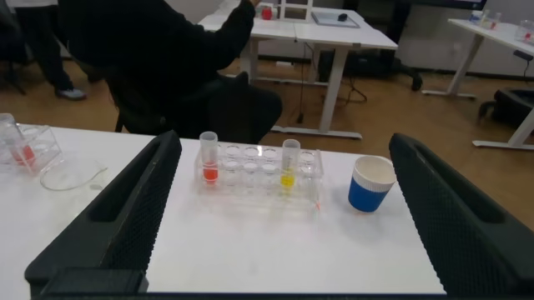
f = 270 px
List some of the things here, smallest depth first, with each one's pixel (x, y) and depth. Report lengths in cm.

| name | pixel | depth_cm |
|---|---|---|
| white desk | [199, 246] | 43.7 |
| clear plastic test tube | [290, 152] | 45.9 |
| clear plastic test tube | [209, 140] | 48.4 |
| blue paper cup | [373, 177] | 48.9 |
| clear plastic tube rack | [290, 177] | 49.7 |
| clear plastic tube rack | [37, 147] | 60.3 |
| black office chair | [228, 112] | 111.9 |
| white desk | [342, 40] | 151.7 |
| red cup | [267, 12] | 180.8 |
| white desk | [504, 34] | 196.1 |

